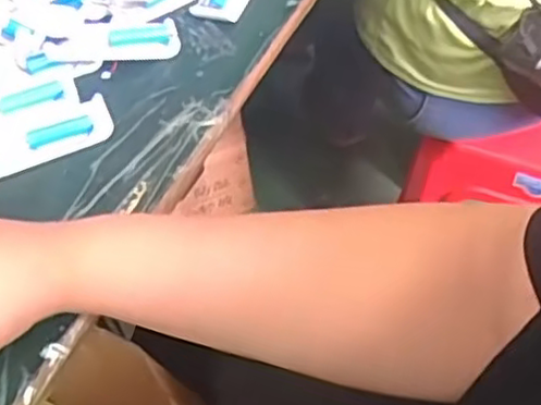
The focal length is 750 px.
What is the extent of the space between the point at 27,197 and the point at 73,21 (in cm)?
15.9

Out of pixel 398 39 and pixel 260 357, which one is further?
pixel 398 39

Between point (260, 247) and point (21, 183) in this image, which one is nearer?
point (260, 247)

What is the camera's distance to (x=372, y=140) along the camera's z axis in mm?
1504

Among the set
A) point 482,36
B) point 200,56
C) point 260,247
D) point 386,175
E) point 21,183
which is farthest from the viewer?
point 386,175

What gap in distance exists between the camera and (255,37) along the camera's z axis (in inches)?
23.91

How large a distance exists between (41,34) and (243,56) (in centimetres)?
16.0

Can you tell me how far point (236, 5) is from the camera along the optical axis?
2.007 feet

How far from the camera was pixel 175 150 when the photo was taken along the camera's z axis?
535mm

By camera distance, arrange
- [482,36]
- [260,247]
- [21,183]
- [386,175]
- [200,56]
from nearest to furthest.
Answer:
1. [260,247]
2. [21,183]
3. [200,56]
4. [482,36]
5. [386,175]

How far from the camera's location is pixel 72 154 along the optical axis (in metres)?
0.54

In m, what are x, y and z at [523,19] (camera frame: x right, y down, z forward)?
(0.232, -0.169, 0.691)

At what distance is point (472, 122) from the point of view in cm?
86.4

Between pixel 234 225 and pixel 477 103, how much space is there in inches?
18.72

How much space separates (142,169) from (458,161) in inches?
18.93

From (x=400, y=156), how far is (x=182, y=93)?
99.8 centimetres

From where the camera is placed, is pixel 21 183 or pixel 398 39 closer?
pixel 21 183

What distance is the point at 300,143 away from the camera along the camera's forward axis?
1.50m

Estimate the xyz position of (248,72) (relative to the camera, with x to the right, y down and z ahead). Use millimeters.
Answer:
(-17, -101, 575)

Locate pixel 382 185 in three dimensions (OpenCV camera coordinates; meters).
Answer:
(0.223, -0.035, 1.501)

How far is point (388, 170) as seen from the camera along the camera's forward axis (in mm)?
1499

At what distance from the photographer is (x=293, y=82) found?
1.47m

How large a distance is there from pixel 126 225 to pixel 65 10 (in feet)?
0.81
